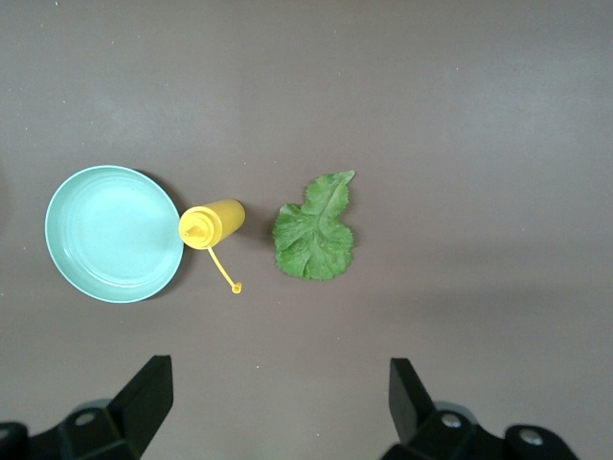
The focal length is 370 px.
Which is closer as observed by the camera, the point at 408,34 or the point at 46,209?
the point at 408,34

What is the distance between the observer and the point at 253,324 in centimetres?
56.7

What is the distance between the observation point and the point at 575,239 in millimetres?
530

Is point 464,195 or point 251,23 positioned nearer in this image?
point 251,23

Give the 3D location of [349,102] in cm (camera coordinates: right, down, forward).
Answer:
(5.5, -17.7, 50.7)

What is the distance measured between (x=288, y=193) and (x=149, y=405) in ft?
1.38

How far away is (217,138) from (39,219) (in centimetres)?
29.7

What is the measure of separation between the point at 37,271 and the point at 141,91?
318 mm

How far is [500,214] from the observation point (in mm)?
528

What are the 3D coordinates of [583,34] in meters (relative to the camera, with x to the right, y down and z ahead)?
(0.362, -0.259, 0.484)

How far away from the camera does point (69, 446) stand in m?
0.10

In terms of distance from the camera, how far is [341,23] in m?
0.49

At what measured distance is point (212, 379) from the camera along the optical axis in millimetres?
586

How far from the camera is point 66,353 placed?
0.58m

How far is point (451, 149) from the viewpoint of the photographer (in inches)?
20.23

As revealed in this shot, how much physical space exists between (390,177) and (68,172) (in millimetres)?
464

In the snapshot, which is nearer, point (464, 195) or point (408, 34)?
point (408, 34)

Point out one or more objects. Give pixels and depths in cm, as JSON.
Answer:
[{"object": "lettuce", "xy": [315, 230], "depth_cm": 53.0}]
